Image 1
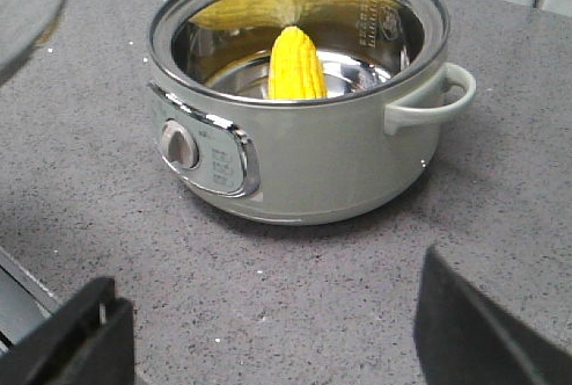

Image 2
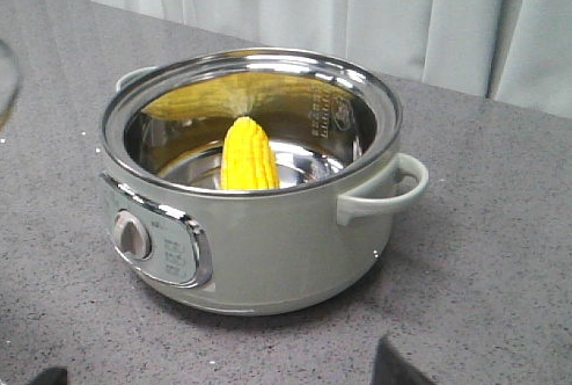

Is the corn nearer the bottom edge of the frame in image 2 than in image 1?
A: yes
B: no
A: yes

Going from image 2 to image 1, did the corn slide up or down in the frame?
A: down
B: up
B: up

